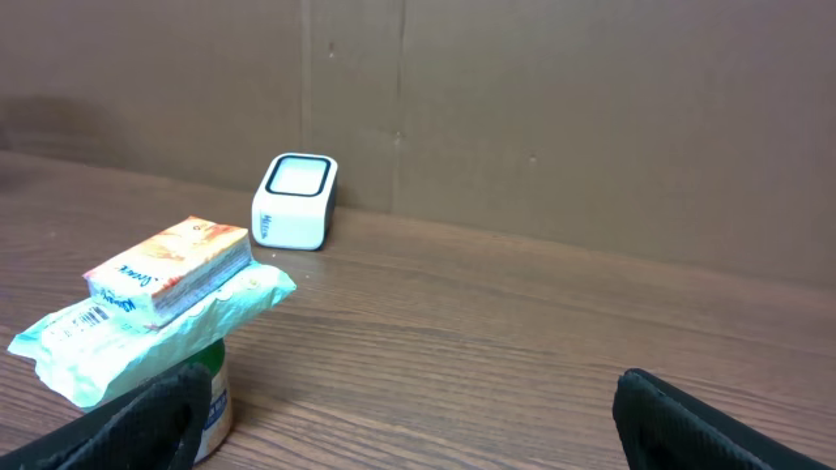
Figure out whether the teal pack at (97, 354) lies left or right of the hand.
left
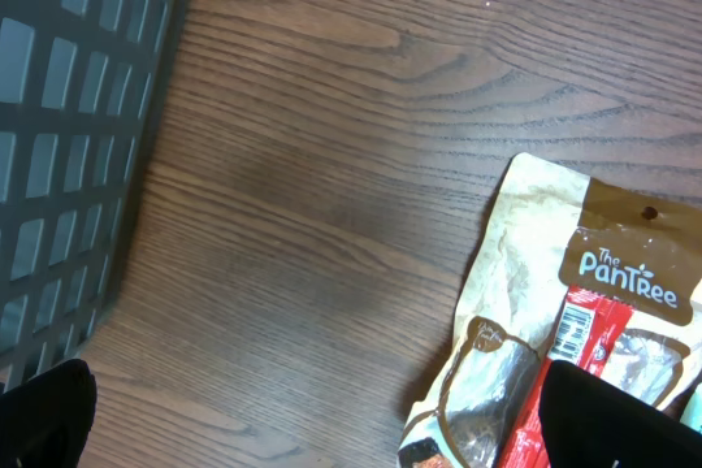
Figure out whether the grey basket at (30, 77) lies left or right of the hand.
left
